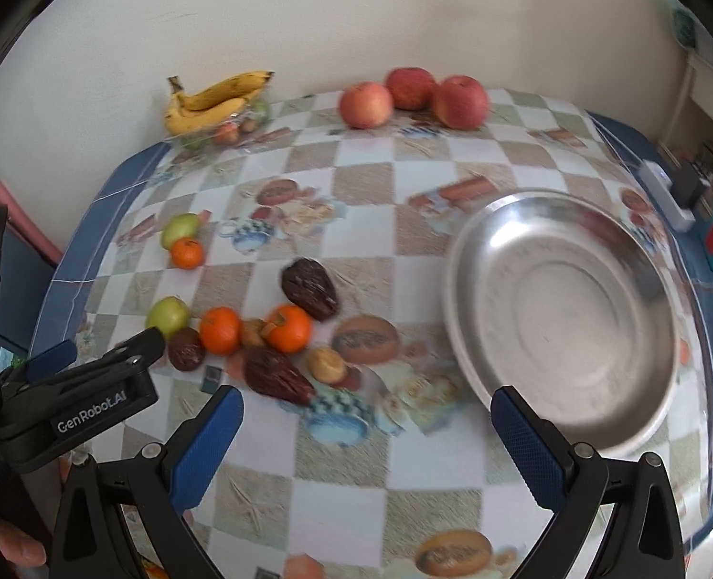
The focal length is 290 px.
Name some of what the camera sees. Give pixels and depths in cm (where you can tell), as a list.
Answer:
- white power strip [665, 196]
- steel plate [562, 320]: 19.3 cm

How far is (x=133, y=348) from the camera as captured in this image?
0.115 metres

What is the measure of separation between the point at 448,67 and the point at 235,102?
34.7 centimetres

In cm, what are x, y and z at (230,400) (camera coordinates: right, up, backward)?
(-4.7, -4.0, -9.6)

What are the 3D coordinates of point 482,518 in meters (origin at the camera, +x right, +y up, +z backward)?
(0.082, -0.149, -0.135)

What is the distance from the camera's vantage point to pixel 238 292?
25.4 centimetres

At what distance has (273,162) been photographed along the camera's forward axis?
0.338 meters

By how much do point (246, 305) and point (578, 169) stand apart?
39.6 cm

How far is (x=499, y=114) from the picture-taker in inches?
13.48

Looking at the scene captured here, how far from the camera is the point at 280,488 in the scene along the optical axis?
0.548 ft

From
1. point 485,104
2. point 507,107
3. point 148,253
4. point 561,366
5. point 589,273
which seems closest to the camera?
point 561,366

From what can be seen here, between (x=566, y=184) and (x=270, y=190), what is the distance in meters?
0.335

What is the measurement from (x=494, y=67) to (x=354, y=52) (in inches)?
9.30

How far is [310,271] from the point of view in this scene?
21.8cm

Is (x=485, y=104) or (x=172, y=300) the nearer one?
(x=172, y=300)

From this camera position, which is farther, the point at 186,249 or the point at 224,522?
the point at 186,249

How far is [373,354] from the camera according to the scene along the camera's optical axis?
0.207 m

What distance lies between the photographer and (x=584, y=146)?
295 mm
